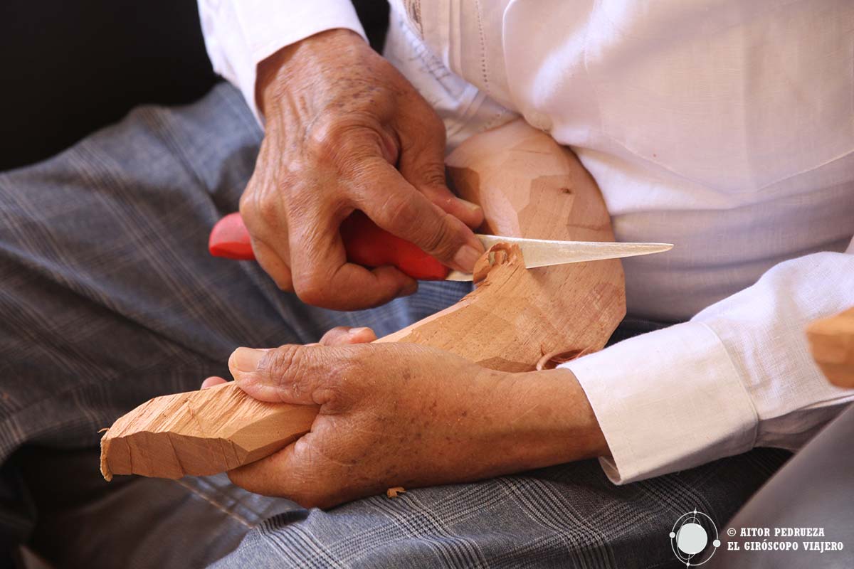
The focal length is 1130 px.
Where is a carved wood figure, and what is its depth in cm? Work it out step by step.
Location: (464, 329)
Edge pixels: (109, 479), (605, 210)
Span in the image = √((605 - 109)² + (479 - 210)²) = 564 px
Real span ≈ 25.7 cm
Depth = focal length × real span / span in the image = 1130 × 25.7 / 564 = 51.5 cm
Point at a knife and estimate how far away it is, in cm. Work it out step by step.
Location: (419, 262)
Edge pixels: (211, 242), (669, 248)
Span in the image = √((669 - 211)² + (248 - 242)²) = 458 px
Real span ≈ 22.6 cm
Depth = focal length × real span / span in the image = 1130 × 22.6 / 458 = 55.8 cm
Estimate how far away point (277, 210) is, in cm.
57.4
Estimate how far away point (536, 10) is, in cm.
52.4
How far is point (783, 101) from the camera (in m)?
0.492
